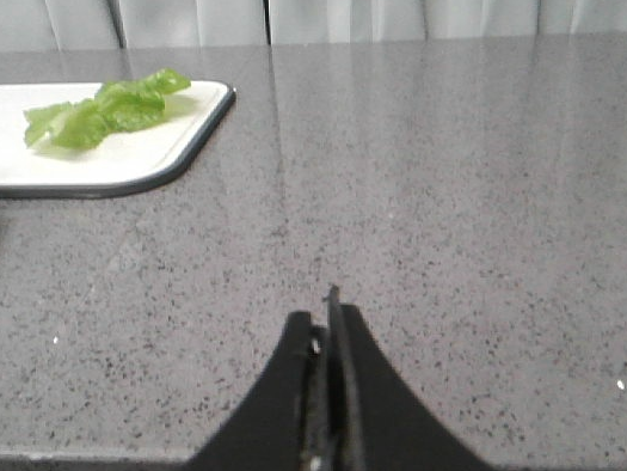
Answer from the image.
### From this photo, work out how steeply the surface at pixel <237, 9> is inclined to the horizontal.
87°.

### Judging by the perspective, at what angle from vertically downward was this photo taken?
60°.

